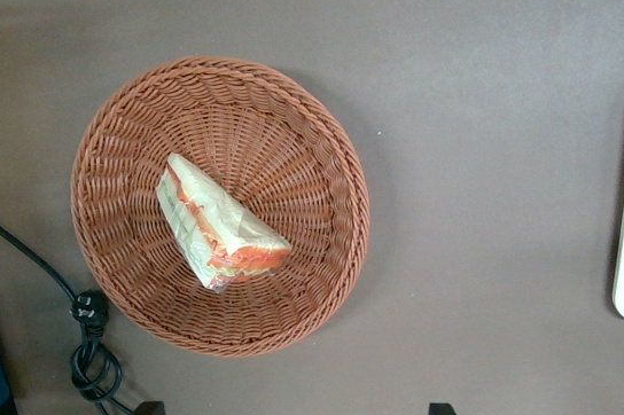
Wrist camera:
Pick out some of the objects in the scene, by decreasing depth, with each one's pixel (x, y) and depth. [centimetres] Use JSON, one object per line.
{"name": "brown wicker basket", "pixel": [256, 131], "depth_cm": 44.2}
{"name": "wrapped sandwich", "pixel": [221, 241], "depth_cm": 36.7}

